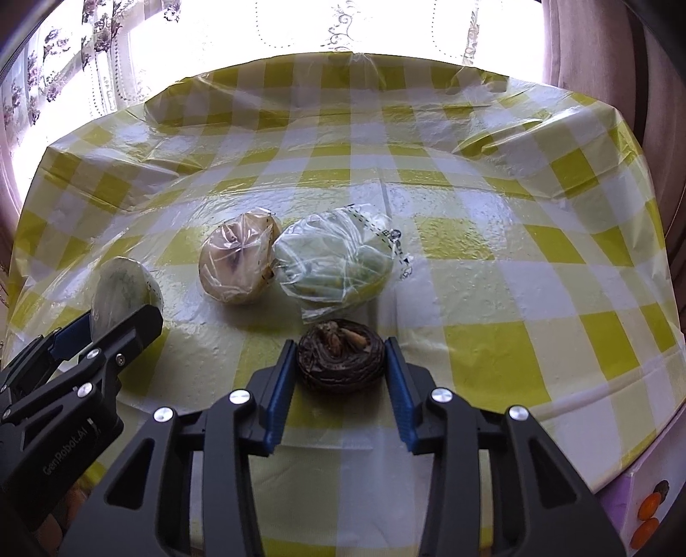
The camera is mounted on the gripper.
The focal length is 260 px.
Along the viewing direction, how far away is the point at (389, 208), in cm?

I'd estimate 23 cm.

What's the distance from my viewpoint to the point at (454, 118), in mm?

363 mm from the camera.

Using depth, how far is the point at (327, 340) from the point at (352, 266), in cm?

They're about 3 cm apart.

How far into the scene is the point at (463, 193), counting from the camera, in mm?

It's about 248 mm away.

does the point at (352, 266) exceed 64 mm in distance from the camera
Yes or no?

Yes

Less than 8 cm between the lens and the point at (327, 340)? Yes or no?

No

